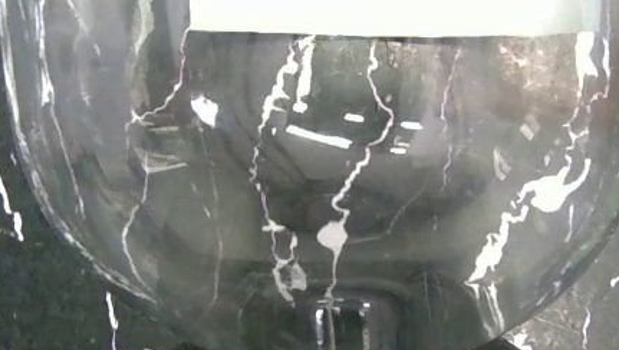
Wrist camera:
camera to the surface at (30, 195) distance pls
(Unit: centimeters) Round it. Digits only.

16

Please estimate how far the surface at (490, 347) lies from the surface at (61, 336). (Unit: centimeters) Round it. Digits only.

12

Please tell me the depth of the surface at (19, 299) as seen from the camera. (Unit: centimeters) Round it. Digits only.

17

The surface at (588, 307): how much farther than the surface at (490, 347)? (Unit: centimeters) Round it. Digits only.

5

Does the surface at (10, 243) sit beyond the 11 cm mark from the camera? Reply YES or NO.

YES

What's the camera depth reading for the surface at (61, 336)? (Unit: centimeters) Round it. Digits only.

17

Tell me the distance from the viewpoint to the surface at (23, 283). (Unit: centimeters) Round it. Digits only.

17

